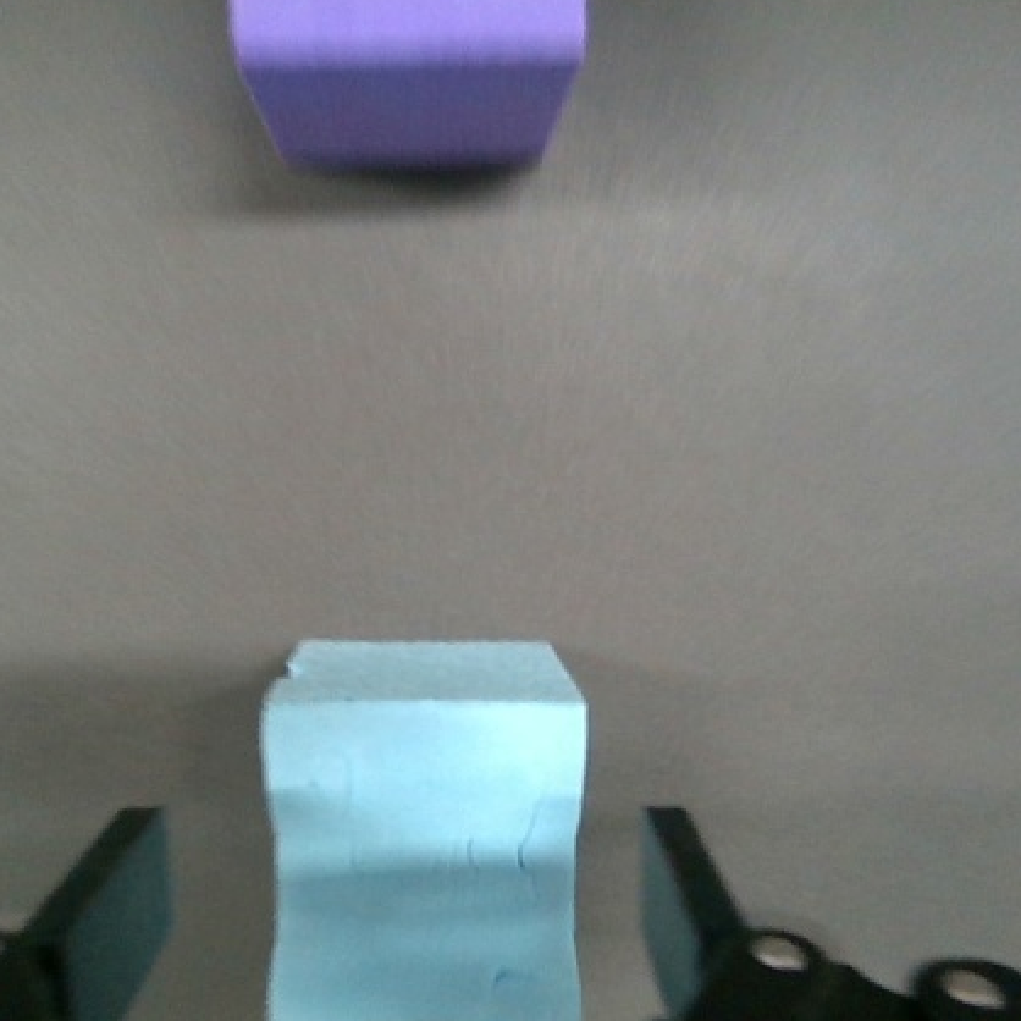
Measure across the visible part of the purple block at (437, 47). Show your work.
Physical span ~ 6.3 cm
Opposite edges: (235, 47), (584, 47)
Span in pixels = 584 - 235 = 349 px
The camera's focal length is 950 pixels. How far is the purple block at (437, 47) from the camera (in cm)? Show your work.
Distance from the camera = focal length * physical span / span in pixels = 950 * 6.3 / 349 = 17.1 cm
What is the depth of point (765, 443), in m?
0.228
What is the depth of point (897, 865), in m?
0.234
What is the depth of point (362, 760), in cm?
16.2
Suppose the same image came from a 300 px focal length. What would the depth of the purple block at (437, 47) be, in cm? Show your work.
Distance from the camera = focal length * physical span / span in pixels = 300 * 6.3 / 349 = 5.4 cm
